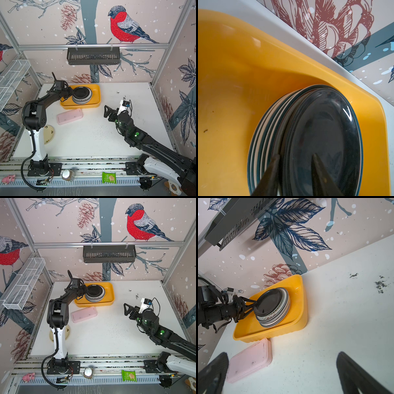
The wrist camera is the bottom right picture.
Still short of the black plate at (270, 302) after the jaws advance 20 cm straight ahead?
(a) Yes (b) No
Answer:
a
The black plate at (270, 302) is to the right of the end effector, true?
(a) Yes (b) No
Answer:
b
